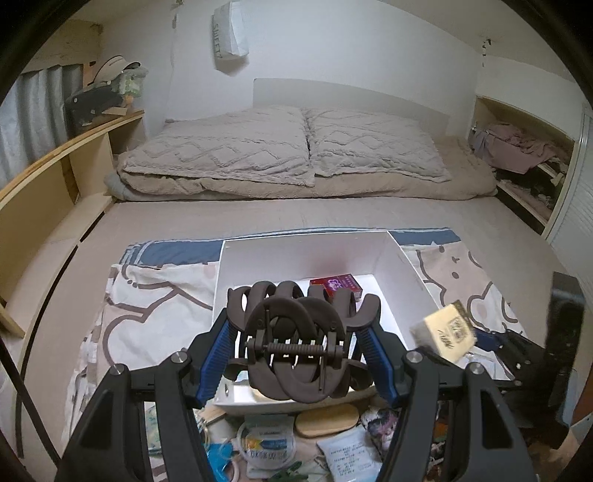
1. For this image, determine the depth of the point at 298,210. Answer in m.
~0.713 meters
2. Which is the more faraway one, the point at 267,256 or the point at 281,153?
The point at 281,153
3. how far the point at 361,300 from the point at 170,164
Answer in m.
~0.720 meters
4. What depth does the camera see the point at 361,300 at? Answer in m.
~0.421 meters
5. Ranking the point at 170,164 and the point at 233,88 by distance from the camera, which comes out farther?
The point at 233,88
